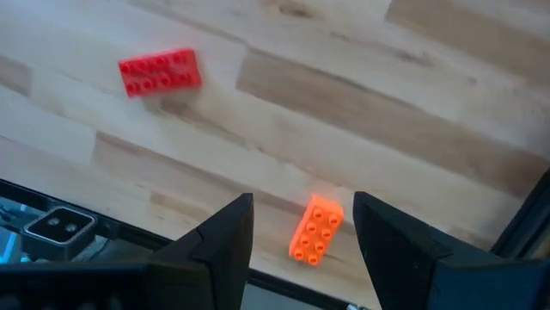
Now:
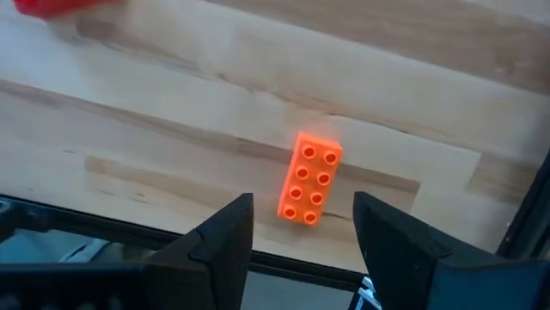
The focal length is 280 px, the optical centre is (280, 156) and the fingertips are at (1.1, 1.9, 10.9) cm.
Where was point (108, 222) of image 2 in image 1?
[157, 238]
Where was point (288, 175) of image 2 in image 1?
[300, 226]
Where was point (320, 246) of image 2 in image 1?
[319, 279]
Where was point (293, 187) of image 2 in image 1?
[303, 237]
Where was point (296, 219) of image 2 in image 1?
[302, 259]
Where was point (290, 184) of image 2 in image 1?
[301, 234]
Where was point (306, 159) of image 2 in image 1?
[315, 219]
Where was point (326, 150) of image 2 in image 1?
[331, 214]
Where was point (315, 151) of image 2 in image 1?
[323, 214]
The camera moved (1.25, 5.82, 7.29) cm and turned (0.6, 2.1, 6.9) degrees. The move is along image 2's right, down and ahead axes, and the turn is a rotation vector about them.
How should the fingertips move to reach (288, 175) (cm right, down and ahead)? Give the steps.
Match in image 1: (300, 226)
Lens distortion: small
Corrected for the turn = (300, 226) rotated by (-0.6, -2.1, -6.9) degrees = (298, 227)
Disparity in y = 227 - 175 = 52 px
Pixels from centre = 227 - 156 = 71 px
Depth = (focal length * move down - pixels from centre * move ahead) / disparity = (280 * 5.82 - 71 * 7.29) / 52 = (1629.6 - 517.59) / 52 = 1112.01 / 52 = 21.4 cm
Right of the camera = (x - centre x) * depth / focal length = (288 - 280) * 21.4 / 280 = 0.6 cm
Down from the camera = (y - centre y) * depth / focal length = (175 - 156) * 21.4 / 280 = 1.5 cm
From the fingertips = (right, down, depth) - fingertips = (0.6, 1.5, 21.4) - (1.1, 1.9, 10.9) = (-0.5, -0.4, 10.5) cm
Between the fingers? no
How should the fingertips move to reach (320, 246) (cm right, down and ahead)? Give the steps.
Match in image 1: (319, 279)
Lens distortion: small
Corrected for the turn = (319, 279) rotated by (-0.6, -2.1, -6.9) degrees = (323, 277)
Disparity in y = 277 - 246 = 31 px
Pixels from centre = 277 - 156 = 121 px
Depth = (focal length * move down - pixels from centre * move ahead) / disparity = (280 * 5.82 - 121 * 7.29) / 31 = (1629.6 - 882.09) / 31 = 747.51 / 31 = 24.1 cm
Right of the camera = (x - centre x) * depth / focal length = (320 - 280) * 24.1 / 280 = 3.4 cm
Down from the camera = (y - centre y) * depth / focal length = (246 - 156) * 24.1 / 280 = 7.7 cm
From the fingertips = (right, down, depth) - fingertips = (3.4, 7.7, 24.1) - (1.1, 1.9, 10.9) = (2.3, 5.8, 13.2) cm
Between the fingers? no
